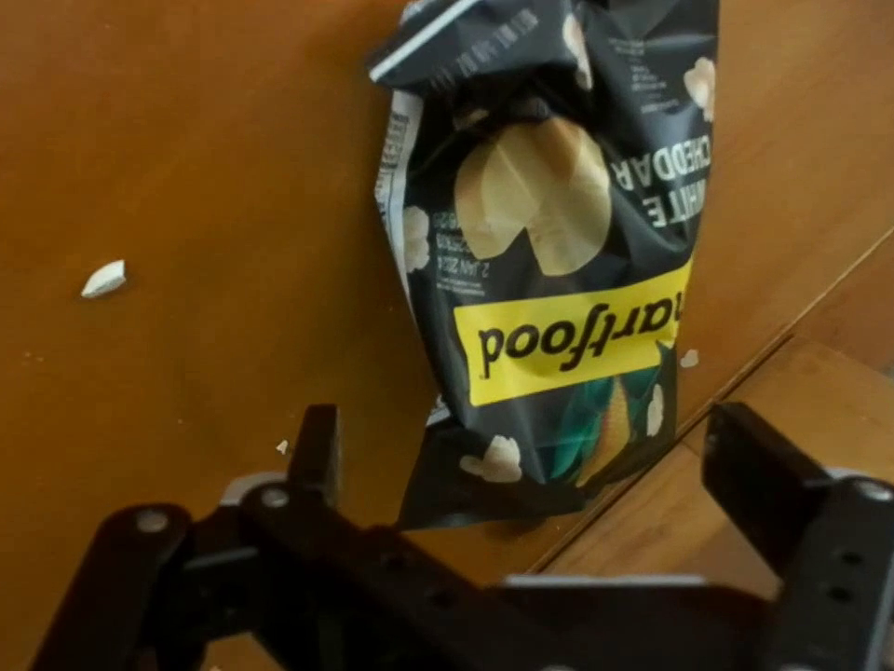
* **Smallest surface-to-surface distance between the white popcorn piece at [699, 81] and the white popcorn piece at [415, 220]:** 8.4 cm
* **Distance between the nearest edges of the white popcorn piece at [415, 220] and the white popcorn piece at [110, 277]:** 7.3 cm
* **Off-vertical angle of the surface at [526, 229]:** 69°
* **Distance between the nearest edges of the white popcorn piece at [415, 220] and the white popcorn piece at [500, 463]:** 5.7 cm
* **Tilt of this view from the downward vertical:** 38°
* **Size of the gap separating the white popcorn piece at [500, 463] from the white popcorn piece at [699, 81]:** 11.0 cm
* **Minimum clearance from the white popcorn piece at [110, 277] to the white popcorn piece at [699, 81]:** 16.2 cm
